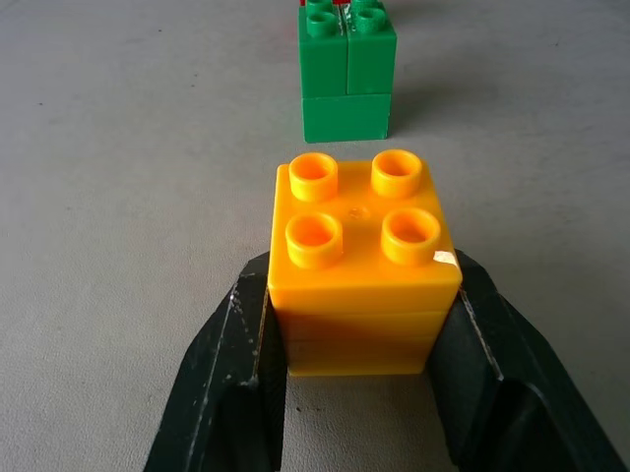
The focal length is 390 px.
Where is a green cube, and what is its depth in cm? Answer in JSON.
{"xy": [346, 117], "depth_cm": 14.0}
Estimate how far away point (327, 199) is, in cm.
8.0
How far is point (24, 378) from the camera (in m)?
0.09
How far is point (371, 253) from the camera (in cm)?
7.1
